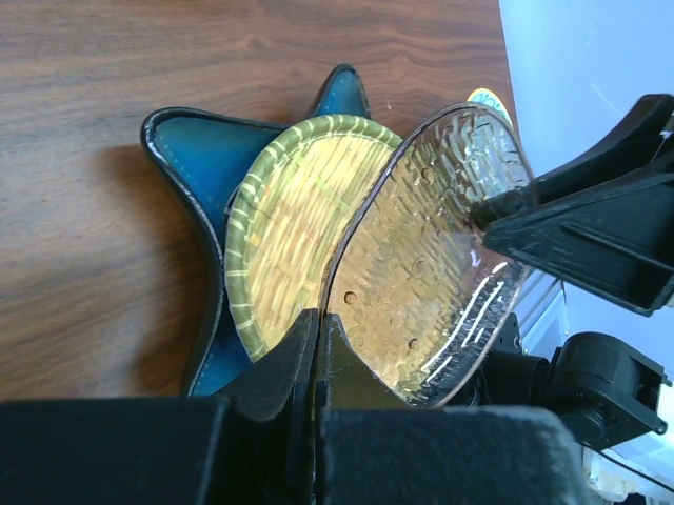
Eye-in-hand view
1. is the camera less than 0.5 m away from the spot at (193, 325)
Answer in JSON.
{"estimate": true}
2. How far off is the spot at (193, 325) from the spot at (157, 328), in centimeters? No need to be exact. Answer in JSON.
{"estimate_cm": 2}
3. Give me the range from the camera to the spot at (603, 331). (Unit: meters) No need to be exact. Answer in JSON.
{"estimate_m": 0.62}
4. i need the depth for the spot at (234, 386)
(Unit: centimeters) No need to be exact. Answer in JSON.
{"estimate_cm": 8}
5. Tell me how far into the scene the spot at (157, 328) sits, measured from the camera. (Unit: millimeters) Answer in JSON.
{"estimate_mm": 205}
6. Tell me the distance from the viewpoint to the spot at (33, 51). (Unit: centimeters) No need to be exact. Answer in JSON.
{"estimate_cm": 17}
